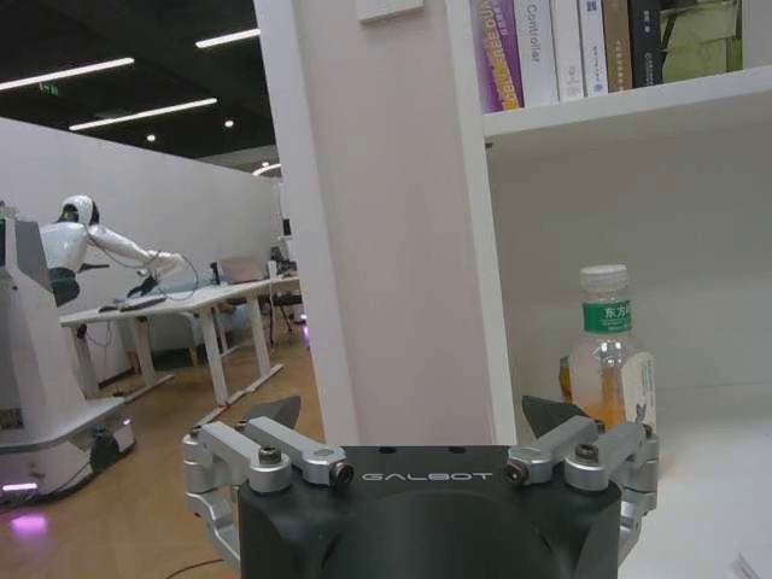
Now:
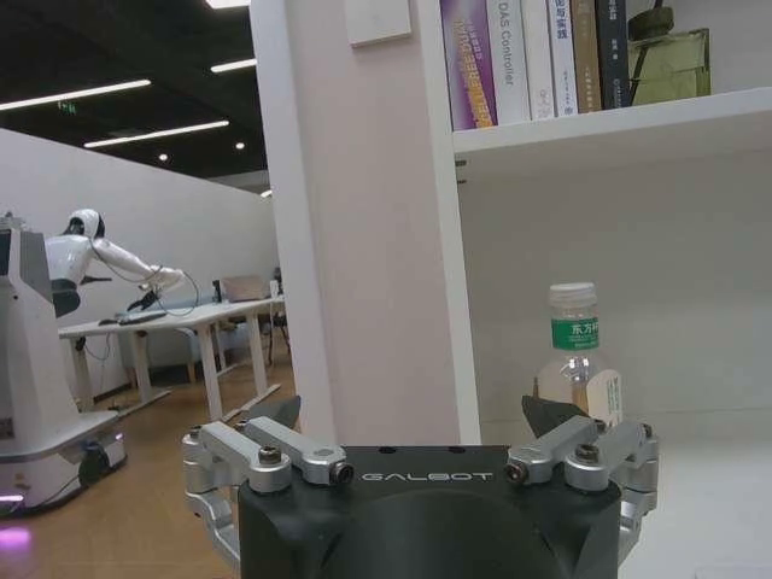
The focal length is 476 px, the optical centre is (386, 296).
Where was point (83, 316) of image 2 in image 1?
[83, 304]
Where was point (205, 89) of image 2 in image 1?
[193, 67]
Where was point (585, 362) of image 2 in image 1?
[618, 345]
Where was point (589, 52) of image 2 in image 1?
[619, 25]
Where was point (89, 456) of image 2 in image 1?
[99, 442]
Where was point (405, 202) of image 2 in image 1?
[421, 183]
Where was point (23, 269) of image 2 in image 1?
[20, 259]
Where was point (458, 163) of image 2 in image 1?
[487, 145]
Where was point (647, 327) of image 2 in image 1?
[667, 304]
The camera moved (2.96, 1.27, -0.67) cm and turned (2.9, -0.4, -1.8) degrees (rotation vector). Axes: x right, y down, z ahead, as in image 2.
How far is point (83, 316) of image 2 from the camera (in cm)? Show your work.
Match in image 1: (83, 304)
Lens distortion: small
Without the rotation = (83, 304) rotated by (-2.9, 0.4, 1.8) degrees = (87, 319)
Disparity in x = 87 - 83 = 4 px, too small to triangulate
Depth by eye: about 369.0 cm
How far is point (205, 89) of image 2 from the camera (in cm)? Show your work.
Match in image 1: (193, 67)
Lens distortion: small
Without the rotation = (193, 67) rotated by (-2.9, 0.4, 1.8) degrees = (208, 91)
Disparity in x = 208 - 205 = 3 px, too small to triangulate
Depth by eye: about 617.2 cm
